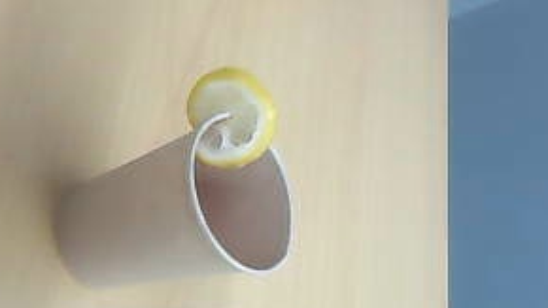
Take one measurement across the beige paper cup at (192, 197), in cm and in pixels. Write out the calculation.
Physical size ≈ 10.9 cm
Edge pixels: (59, 208), (289, 190)
Apparent size = √((289 − 59)² + (208 − 190)²) = 231 px
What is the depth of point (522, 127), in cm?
223.6
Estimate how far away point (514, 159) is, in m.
2.193
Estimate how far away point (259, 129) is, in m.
0.382
